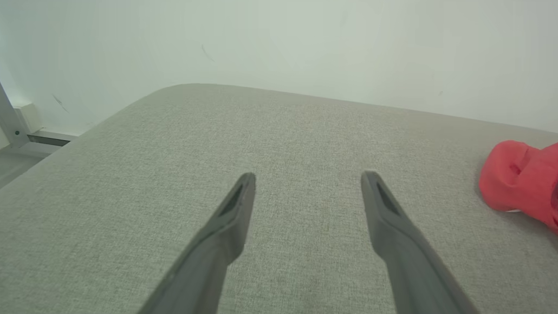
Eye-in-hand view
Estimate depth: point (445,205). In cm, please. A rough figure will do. roughly 24 centimeters
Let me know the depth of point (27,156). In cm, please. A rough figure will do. roughly 84 centimeters
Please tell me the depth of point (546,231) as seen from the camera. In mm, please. roughly 218 millimeters
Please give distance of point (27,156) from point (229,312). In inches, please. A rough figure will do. roughly 39 inches
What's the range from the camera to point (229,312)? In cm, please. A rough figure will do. roughly 17 centimeters
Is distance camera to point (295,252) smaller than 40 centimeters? yep
